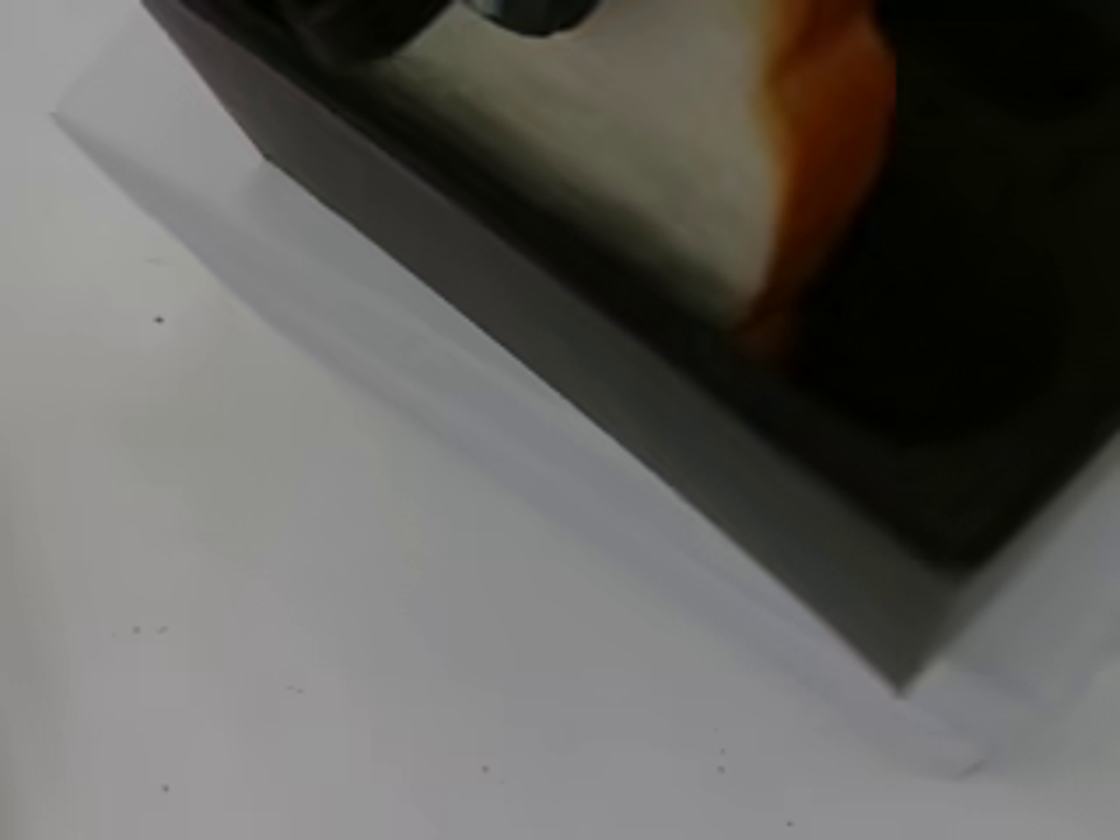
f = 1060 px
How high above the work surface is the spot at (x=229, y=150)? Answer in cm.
about 10.5 cm
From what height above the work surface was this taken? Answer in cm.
about 30.0 cm
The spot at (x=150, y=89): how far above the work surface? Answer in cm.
about 10.6 cm
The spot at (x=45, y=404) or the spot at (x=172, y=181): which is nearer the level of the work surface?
the spot at (x=45, y=404)
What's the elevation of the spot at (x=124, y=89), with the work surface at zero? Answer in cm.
about 10.6 cm
